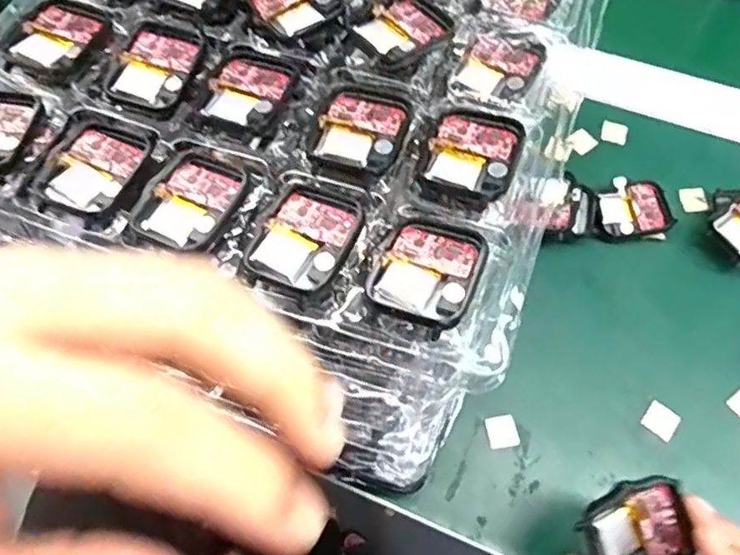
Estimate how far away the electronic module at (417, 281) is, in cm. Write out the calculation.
Edge pixels: (378, 258), (473, 294)
Real span ≈ 3.7 cm
Apparent span = √((473 − 378)² + (294 − 258)²) = 102 px
Focal length ≈ 600 px
Distance = focal length × real span / apparent span = 600 × 3.7 / 102 = 21.8 cm
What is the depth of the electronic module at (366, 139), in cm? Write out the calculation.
Edge pixels: (319, 118), (400, 146)
Real span ≈ 3.6 cm
Apparent span = √((400 − 319)² + (146 − 118)²) = 86 px
Distance = focal length × real span / apparent span = 600 × 3.6 / 86 = 25.1 cm
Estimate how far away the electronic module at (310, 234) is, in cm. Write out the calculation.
Edge pixels: (328, 198), (278, 284)
Real span ≈ 3.8 cm
Apparent span = √((328 − 278)² + (284 − 198)²) = 99 px
Distance = focal length × real span / apparent span = 600 × 3.8 / 99 = 23.0 cm
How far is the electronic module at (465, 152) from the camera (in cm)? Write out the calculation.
Edge pixels: (428, 145), (513, 167)
Real span ≈ 3.6 cm
Apparent span = √((513 − 428)² + (167 − 145)²) = 88 px
Distance = focal length × real span / apparent span = 600 × 3.6 / 88 = 24.5 cm
